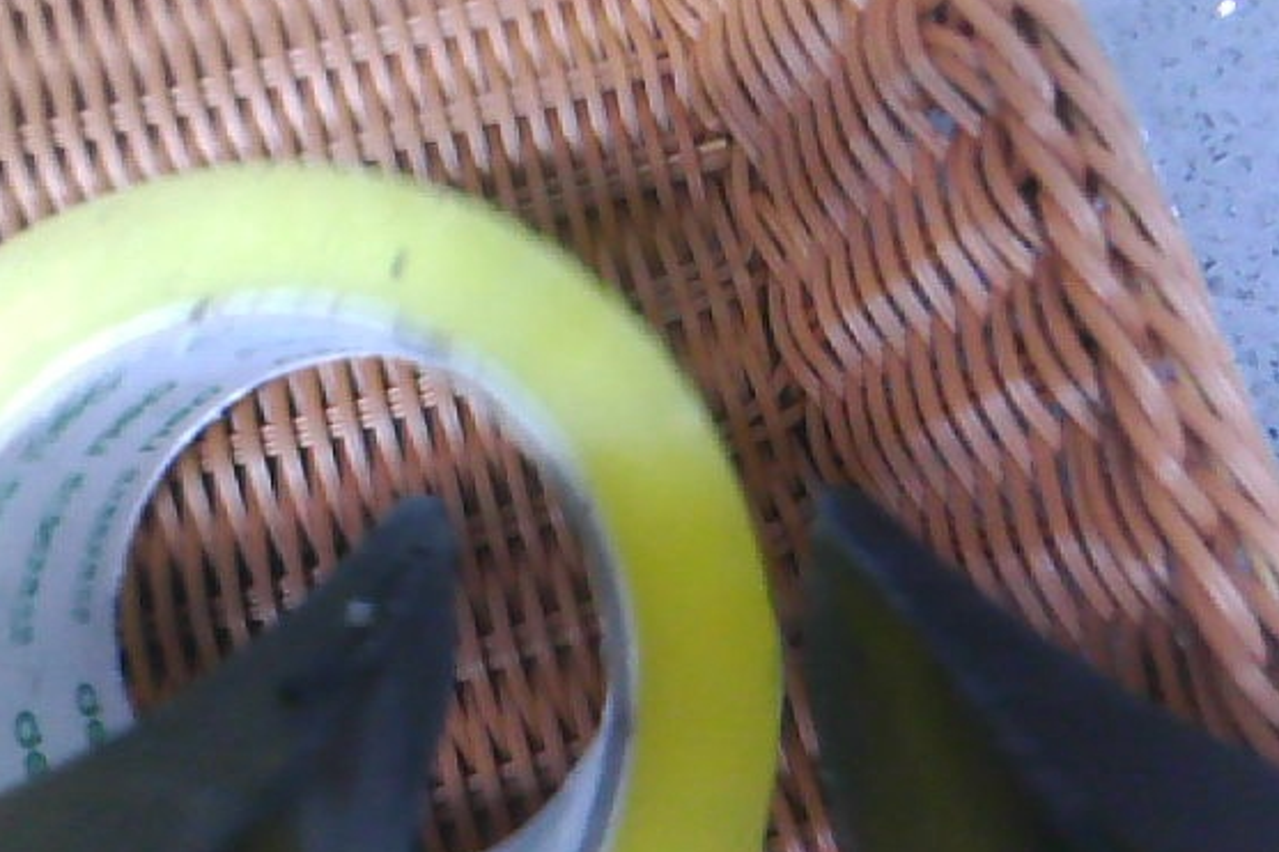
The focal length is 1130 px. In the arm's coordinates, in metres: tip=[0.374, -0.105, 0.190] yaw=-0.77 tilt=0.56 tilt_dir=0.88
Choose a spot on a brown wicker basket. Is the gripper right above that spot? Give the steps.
Brown wicker basket: pixel (765, 51)
Going straight down, the gripper lands at: (618, 622)
Gap right in the picture: about 0.020 m
Gap up in the picture: about 0.083 m
Picture right, in the arm's axes = (cos(yaw), sin(yaw)) = (cos(-0.77), sin(-0.77)) = (0.718, -0.696)
Picture up, in the arm's axes = (-sin(yaw), cos(yaw)) = (0.696, 0.718)
Move = gap right * picture right + gap up * picture up = 0.020 * (0.718, -0.696) + 0.083 * (0.696, 0.718) = (0.072, 0.046) m
New position = tip + move = (0.374, -0.105) + (0.072, 0.046) = (0.446, -0.059) m
Distance to move = sqrt(0.072^2 + 0.046^2) = 0.085 m
Lined up (within 0.02 m)? 0.085 >= 0.02, so no
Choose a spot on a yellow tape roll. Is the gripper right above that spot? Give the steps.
Yellow tape roll: pixel (56, 375)
Going straight down, the gripper lands at: (618, 622)
Gap right in the picture: about -0.065 m
Gap up in the picture: about 0.026 m
Picture right, in the arm's axes = (cos(yaw), sin(yaw)) = (cos(-0.77), sin(-0.77)) = (0.718, -0.696)
Picture up, in the arm's axes = (-sin(yaw), cos(yaw)) = (0.696, 0.718)
Move = gap right * picture right + gap up * picture up = -0.065 * (0.718, -0.696) + 0.026 * (0.696, 0.718) = (-0.029, 0.064) m
New position = tip + move = (0.374, -0.105) + (-0.029, 0.064) = (0.345, -0.041) m
Distance to move = sqrt((-0.029)^2 + 0.064^2) = 0.070 m
Lined up (within 0.02 m)? 0.070 >= 0.02, so no
